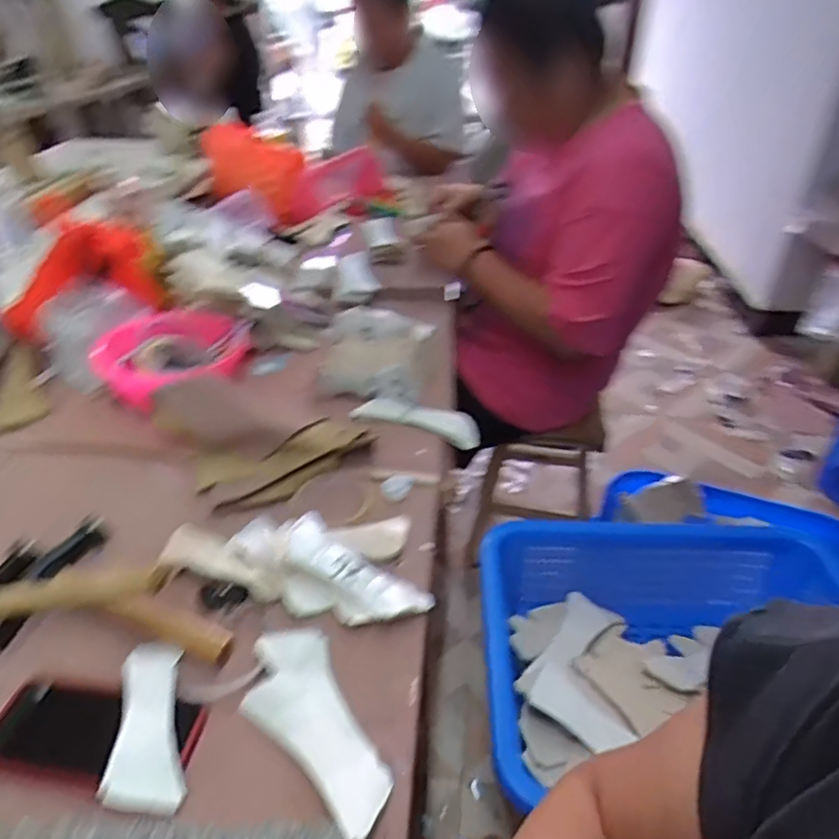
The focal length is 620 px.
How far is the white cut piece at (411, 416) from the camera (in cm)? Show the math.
Edges: (358, 406), (480, 442)
Actual size ≈ 17.6 cm
Apparent size = √((480 - 358)² + (442 - 406)²) = 127 px
Depth = focal length × actual size / apparent size = 620 × 17.6 / 127 = 85.9 cm
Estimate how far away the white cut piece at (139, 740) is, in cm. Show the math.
Edges: (171, 645), (137, 813)
Actual size ≈ 13.9 cm
Apparent size = √((171 - 137)² + (813 - 645)²) = 171 px
Depth = focal length × actual size / apparent size = 620 × 13.9 / 171 = 50.4 cm
